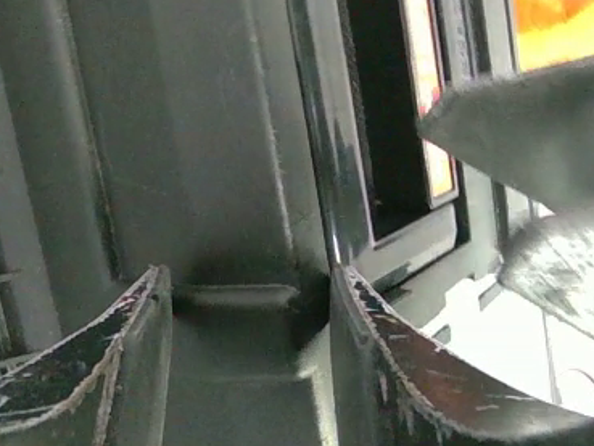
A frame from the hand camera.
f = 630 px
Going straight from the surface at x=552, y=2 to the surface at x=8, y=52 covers 52 centimeters.
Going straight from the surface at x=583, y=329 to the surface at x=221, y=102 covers 8 centimeters.
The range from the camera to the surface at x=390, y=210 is 20 centimeters.
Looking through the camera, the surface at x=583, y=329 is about 10 centimeters away.
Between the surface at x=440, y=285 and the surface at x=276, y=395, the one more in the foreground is the surface at x=276, y=395.
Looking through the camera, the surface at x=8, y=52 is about 17 centimeters away.
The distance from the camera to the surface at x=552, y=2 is 56 centimeters.
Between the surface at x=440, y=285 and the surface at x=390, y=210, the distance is 3 centimeters.
